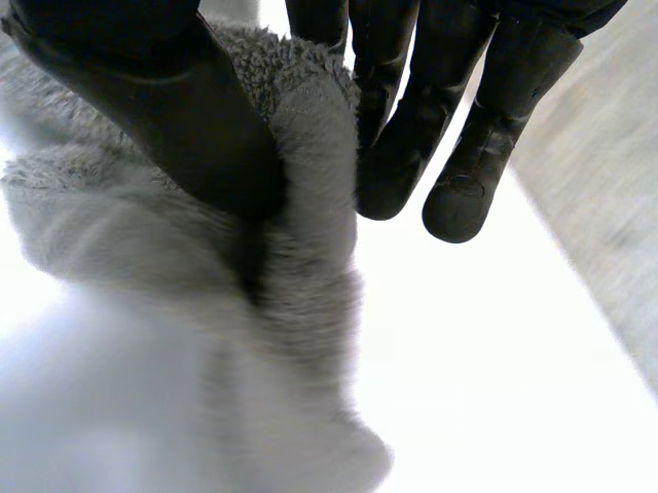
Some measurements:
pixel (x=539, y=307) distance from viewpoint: 45 cm
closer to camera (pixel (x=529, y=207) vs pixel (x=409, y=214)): pixel (x=409, y=214)
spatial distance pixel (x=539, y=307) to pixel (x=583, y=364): 8 cm
